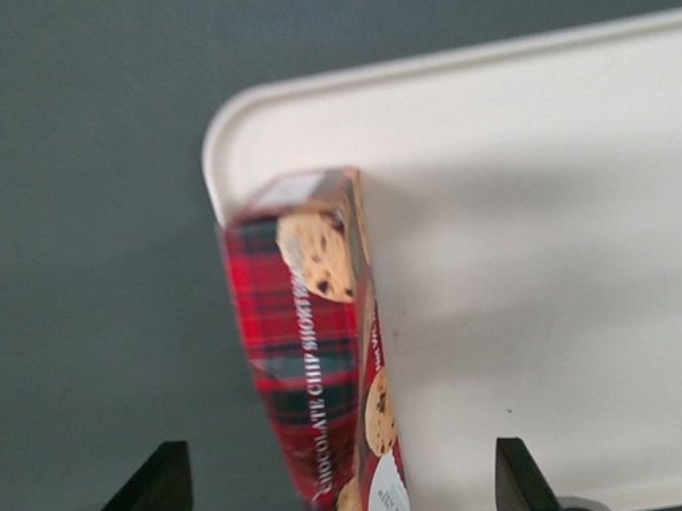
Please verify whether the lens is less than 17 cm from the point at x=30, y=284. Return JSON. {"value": false}
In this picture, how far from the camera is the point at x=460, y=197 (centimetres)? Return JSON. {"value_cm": 23.0}
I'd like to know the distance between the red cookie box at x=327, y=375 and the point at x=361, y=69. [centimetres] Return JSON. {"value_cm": 13.4}
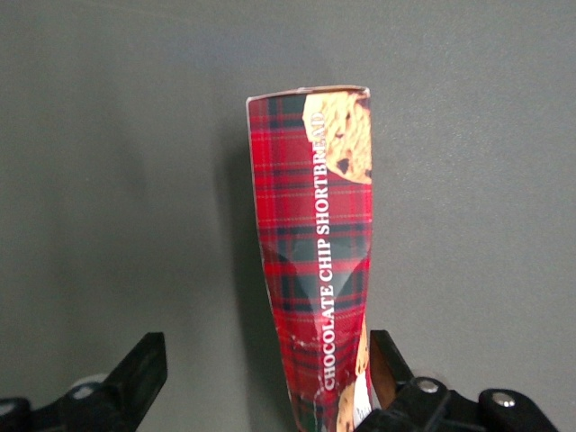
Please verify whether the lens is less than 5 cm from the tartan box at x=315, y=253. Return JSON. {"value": false}
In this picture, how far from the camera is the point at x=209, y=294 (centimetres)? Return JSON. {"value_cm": 21.2}
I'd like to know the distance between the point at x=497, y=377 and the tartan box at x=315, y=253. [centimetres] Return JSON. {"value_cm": 18.2}
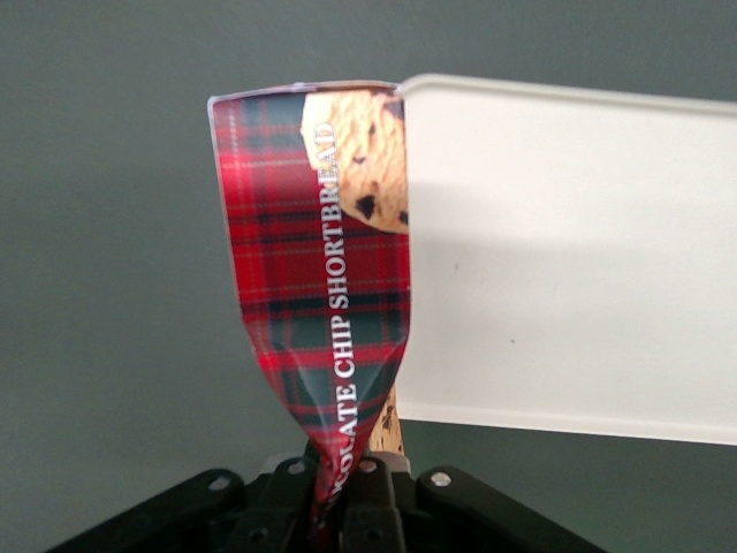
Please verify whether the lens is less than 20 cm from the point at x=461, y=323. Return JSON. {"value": false}
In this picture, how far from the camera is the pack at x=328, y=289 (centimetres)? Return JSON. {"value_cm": 10.2}
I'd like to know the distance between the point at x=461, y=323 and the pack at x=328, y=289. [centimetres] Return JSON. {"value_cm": 28.0}
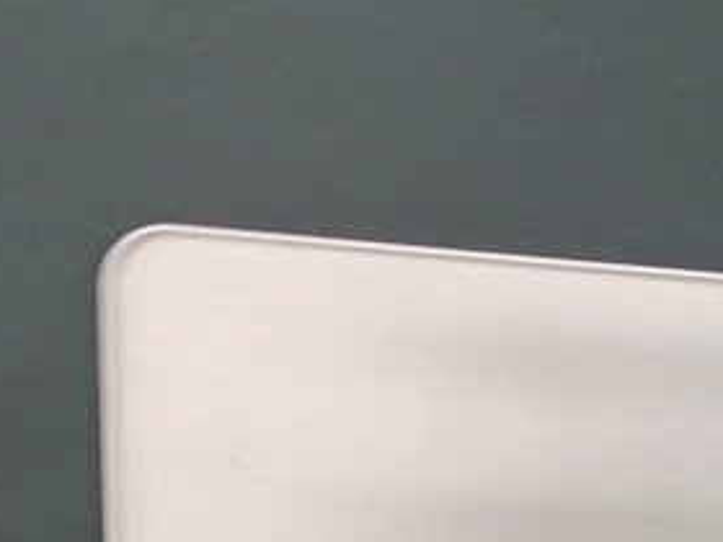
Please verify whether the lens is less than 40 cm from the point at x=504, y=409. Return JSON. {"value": false}
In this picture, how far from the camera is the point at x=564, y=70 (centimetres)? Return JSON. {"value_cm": 49.0}
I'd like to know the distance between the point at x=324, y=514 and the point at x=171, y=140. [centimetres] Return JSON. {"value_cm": 21.5}
